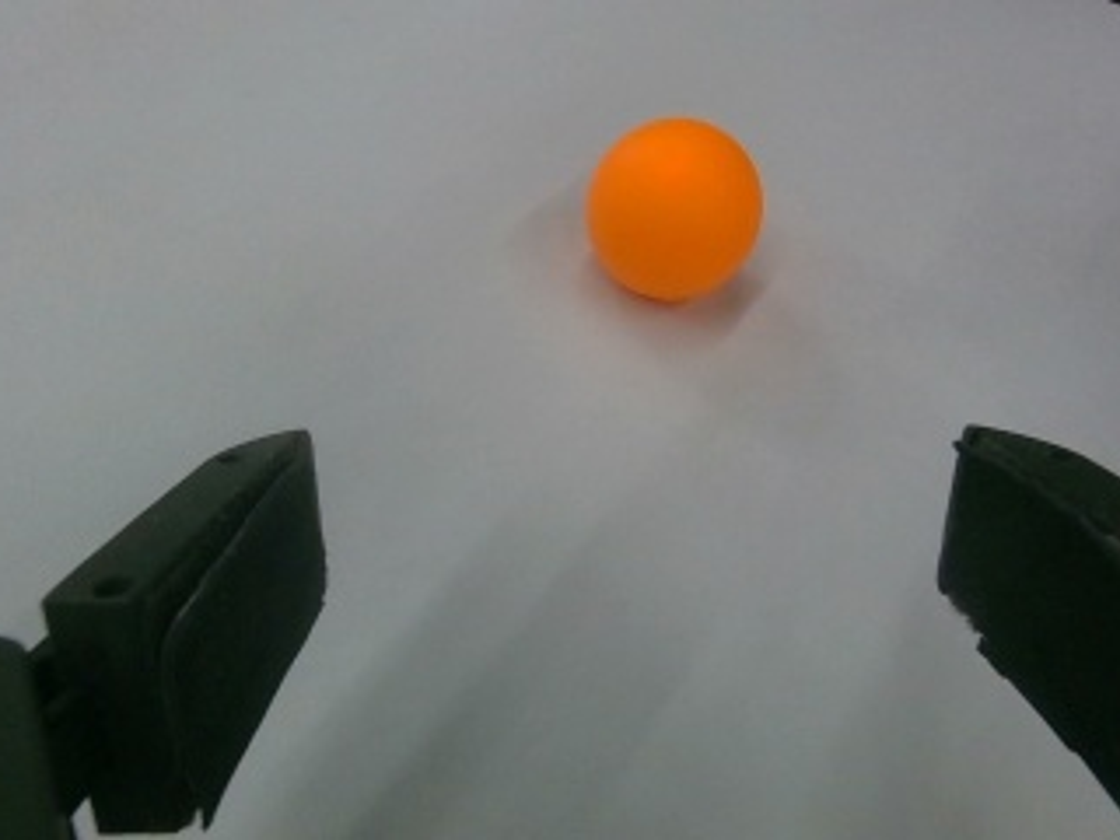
In reality, the ball is 4 cm wide.
The ball has a depth from the camera of 16 cm.
